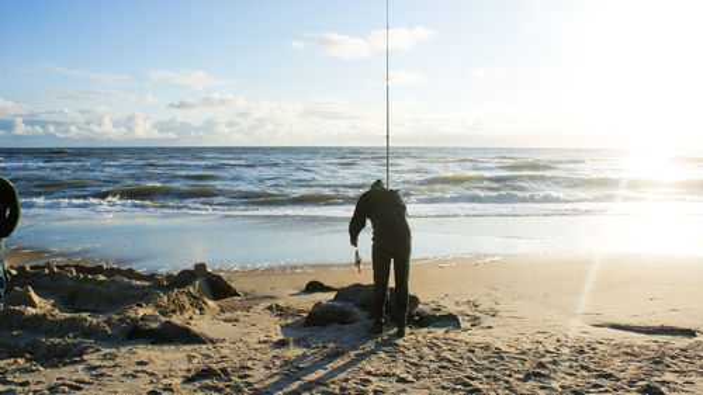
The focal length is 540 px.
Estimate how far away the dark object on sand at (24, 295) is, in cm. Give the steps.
Opposite edges: (5, 300), (44, 302)
Actual size ≈ 36.0 cm
Size in the image = √((44 − 5)² + (302 − 300)²) = 39 px
Depth = focal length × actual size / size in the image = 540 × 36.0 / 39 = 498.5 cm
